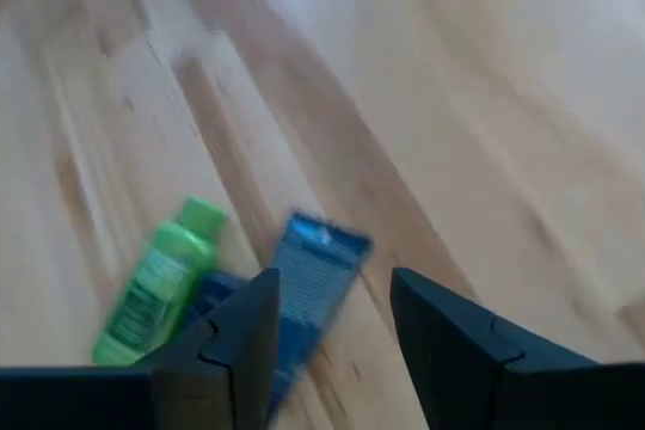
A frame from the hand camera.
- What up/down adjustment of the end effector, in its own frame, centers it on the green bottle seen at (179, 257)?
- 0.033m down
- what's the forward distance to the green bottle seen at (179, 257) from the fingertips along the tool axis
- approximately 0.078m
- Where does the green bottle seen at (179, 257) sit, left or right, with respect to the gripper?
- left
